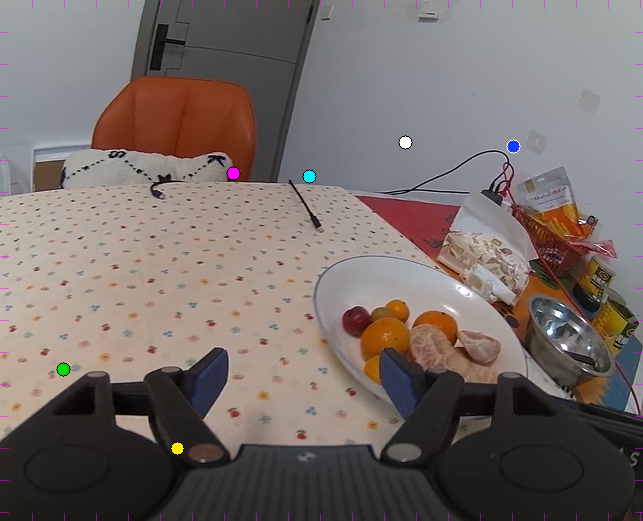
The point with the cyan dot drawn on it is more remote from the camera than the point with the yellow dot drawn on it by 1589 millimeters.
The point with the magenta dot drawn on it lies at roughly 851 millimeters from the camera.
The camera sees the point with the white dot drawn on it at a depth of 1124 millimeters.
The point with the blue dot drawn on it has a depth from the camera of 784 millimeters.
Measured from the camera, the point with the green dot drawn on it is 176 millimeters away.
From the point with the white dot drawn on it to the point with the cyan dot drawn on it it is 630 millimeters.
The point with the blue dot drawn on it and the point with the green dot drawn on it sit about 1013 millimeters from each other.
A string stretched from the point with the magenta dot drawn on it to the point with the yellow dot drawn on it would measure 861 millimeters.
